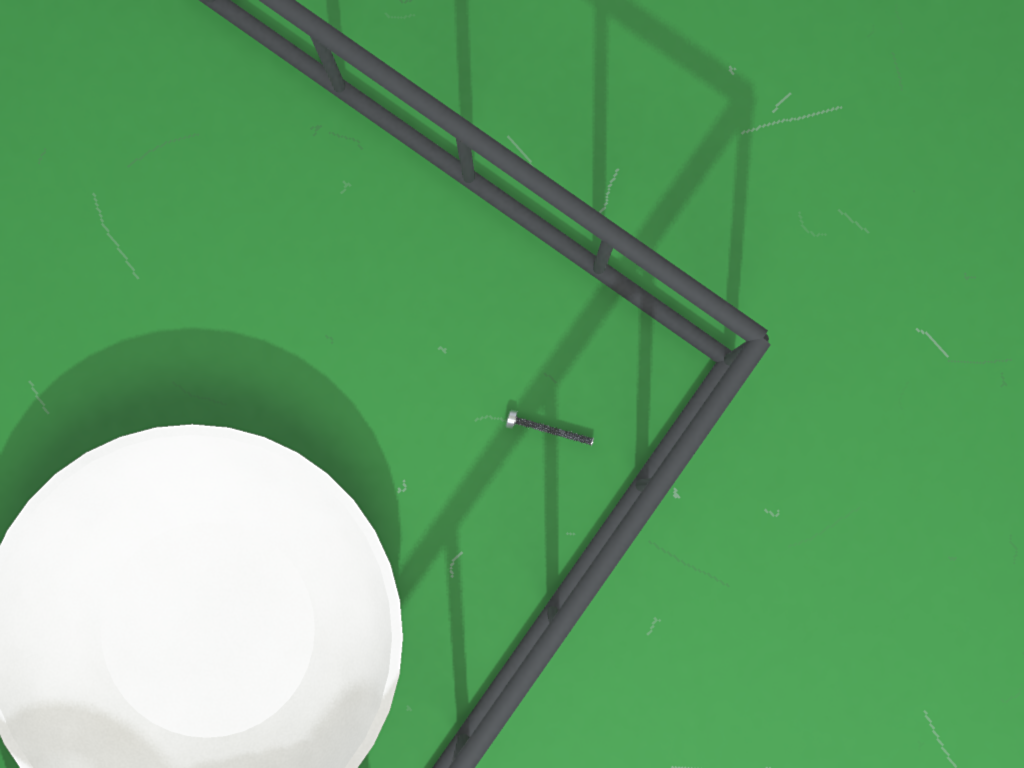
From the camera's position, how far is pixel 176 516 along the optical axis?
598mm

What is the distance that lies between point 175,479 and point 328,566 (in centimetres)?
5.3

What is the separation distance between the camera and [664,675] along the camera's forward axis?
1.974ft

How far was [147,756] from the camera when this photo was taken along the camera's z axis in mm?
590

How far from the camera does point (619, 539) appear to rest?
0.516 metres

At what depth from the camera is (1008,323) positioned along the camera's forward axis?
60.7 cm

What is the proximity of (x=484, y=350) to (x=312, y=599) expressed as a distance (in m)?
0.093

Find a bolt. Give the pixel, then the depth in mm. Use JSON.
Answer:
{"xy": [545, 428], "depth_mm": 602}

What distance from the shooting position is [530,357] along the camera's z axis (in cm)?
60.7

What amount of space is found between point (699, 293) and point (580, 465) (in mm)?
103

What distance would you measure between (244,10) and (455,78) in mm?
68

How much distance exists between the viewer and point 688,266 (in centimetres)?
60.9

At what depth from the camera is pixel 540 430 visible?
1.978 ft

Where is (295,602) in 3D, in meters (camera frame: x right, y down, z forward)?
(-0.066, 0.067, 0.599)

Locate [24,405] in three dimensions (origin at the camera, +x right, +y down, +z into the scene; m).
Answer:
(-0.151, 0.007, 0.607)
